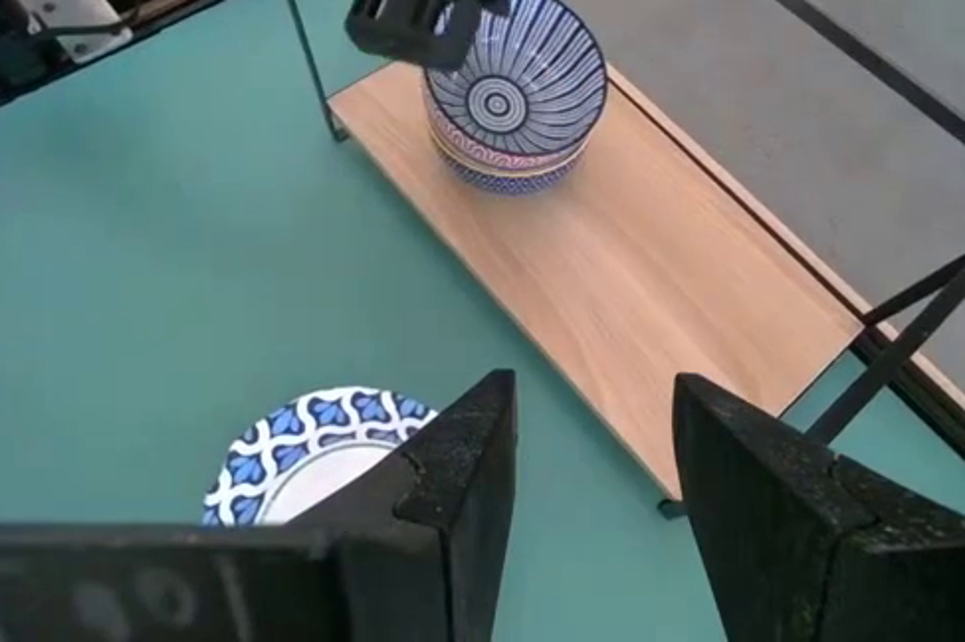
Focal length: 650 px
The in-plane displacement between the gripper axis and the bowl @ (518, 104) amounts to 0.025 m left and 0.019 m up.
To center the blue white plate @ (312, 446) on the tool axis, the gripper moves 0.160 m left and 0.191 m down.
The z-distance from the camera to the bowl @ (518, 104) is 0.446 m.
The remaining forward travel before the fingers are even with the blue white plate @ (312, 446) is 0.264 m.
